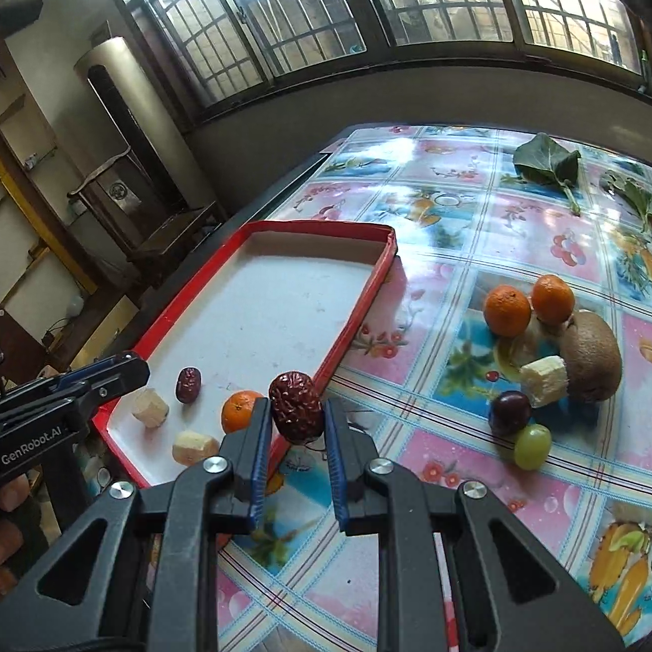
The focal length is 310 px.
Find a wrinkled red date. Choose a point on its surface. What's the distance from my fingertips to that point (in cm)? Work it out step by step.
Where the fingertips would meet: pixel (297, 416), depth ~ 12.9 cm
Wrinkled red date: pixel (295, 405), depth ~ 10.7 cm
Forward = object depth - fingertip depth = 10.7 - 12.9 = -2.2 cm
Right of the fingertips ~ -0.1 cm
Down from the fingertips ~ -1.0 cm
Total distance = sqrt(forward**2 + right**2 + down**2) = sqrt((-2.2)**2 + (-0.1)**2 + (-1.0)**2) = 2.4 cm
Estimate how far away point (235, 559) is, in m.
0.155
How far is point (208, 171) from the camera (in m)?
1.824
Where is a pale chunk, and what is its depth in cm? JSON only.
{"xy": [545, 379], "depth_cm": 13.3}
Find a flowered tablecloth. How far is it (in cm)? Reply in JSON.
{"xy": [475, 251], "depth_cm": 24.4}
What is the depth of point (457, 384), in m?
0.181
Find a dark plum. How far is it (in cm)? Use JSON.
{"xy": [510, 412], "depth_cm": 13.5}
